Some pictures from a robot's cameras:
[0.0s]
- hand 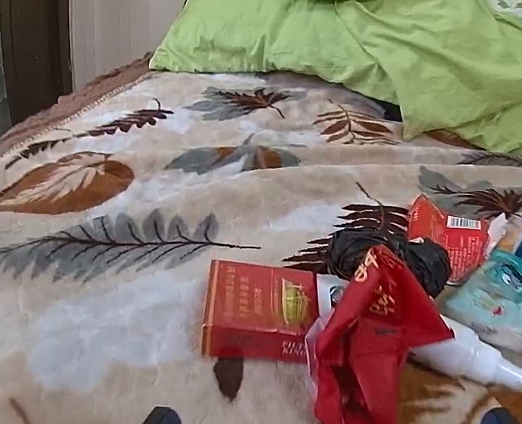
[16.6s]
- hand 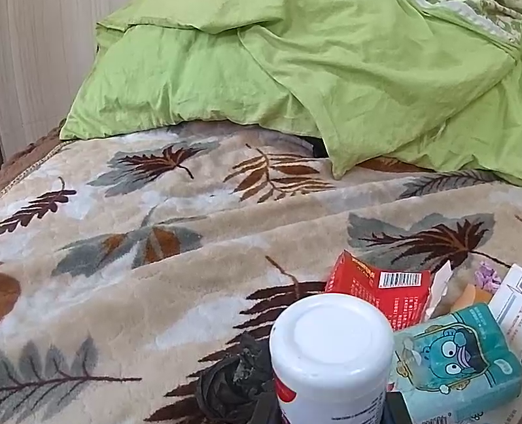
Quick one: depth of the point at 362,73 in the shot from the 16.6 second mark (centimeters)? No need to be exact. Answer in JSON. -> {"estimate_cm": 46}
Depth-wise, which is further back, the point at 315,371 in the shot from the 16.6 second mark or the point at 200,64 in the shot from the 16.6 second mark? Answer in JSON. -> {"estimate": "point at 200,64 in the shot from the 16.6 second mark"}
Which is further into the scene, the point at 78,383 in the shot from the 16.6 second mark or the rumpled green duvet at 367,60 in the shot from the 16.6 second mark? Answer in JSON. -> {"estimate": "rumpled green duvet at 367,60 in the shot from the 16.6 second mark"}
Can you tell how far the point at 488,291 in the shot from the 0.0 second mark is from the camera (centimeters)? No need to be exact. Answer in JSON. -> {"estimate_cm": 21}
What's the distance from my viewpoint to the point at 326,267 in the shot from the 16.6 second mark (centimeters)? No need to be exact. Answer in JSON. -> {"estimate_cm": 30}
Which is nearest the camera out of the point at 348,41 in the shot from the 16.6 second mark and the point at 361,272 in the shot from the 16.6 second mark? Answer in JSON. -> {"estimate": "point at 361,272 in the shot from the 16.6 second mark"}
